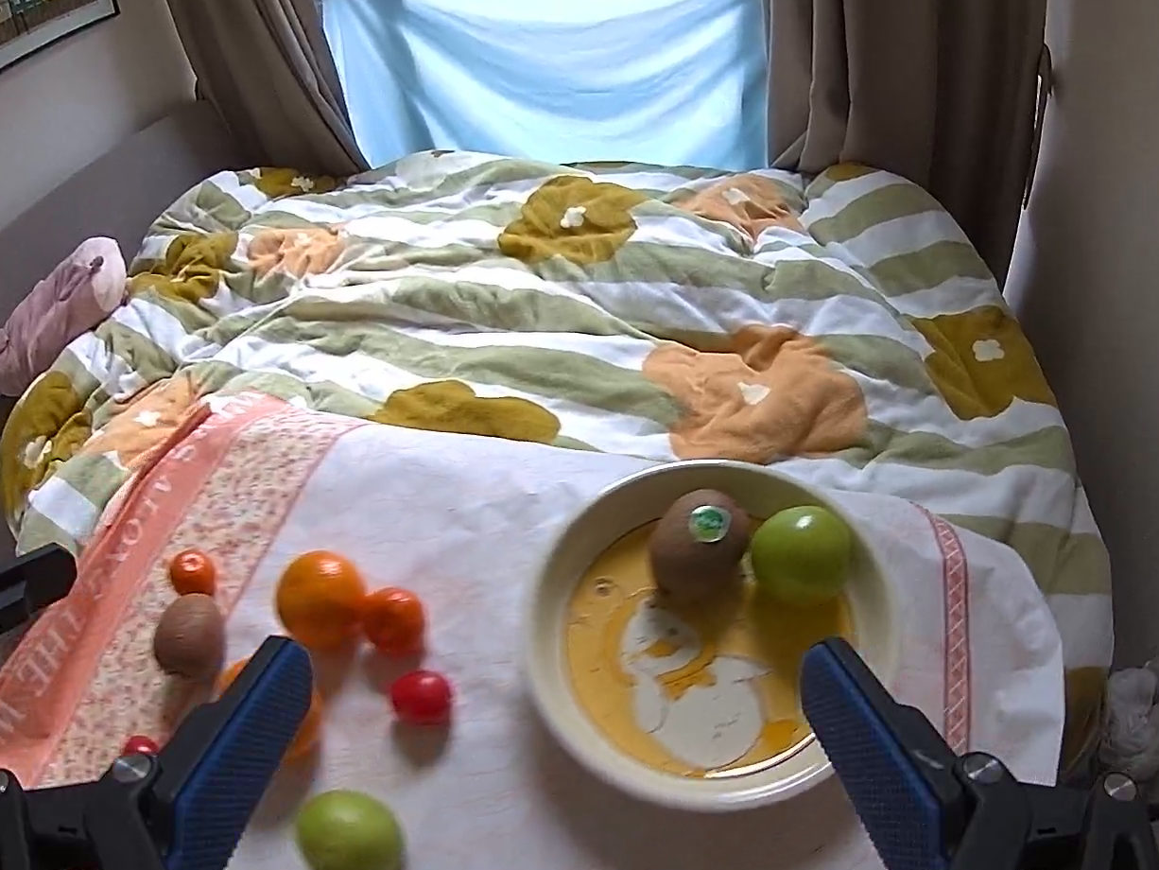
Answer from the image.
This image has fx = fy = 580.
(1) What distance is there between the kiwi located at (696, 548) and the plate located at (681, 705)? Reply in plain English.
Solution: Somewhere around 3 inches.
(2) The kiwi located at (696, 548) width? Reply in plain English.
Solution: I'd say 2 inches.
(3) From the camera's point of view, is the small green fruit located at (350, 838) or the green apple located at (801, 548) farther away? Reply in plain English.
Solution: I think the green apple.
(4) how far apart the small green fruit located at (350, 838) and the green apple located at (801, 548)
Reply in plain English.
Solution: It comes to 10 inches.
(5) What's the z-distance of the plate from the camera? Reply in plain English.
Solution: Estimated at 11 inches.
